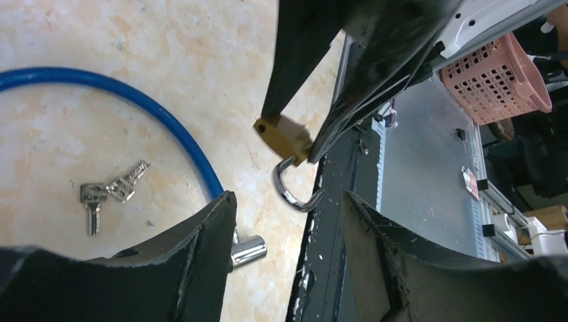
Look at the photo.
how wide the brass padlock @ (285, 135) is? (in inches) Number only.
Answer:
1.3
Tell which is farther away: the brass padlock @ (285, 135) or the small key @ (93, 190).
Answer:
small key
